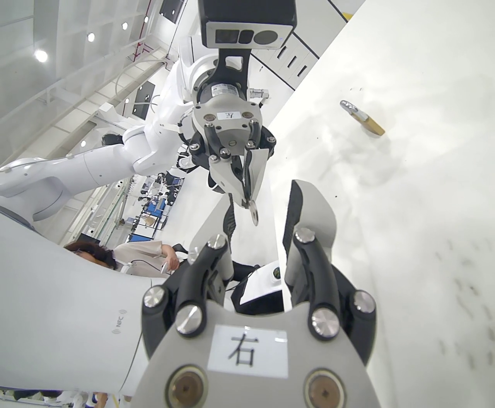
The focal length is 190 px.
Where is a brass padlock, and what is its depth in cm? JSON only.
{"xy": [362, 117], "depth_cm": 22.8}
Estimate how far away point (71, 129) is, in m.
3.943
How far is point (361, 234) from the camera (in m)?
0.213
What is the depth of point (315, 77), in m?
0.437
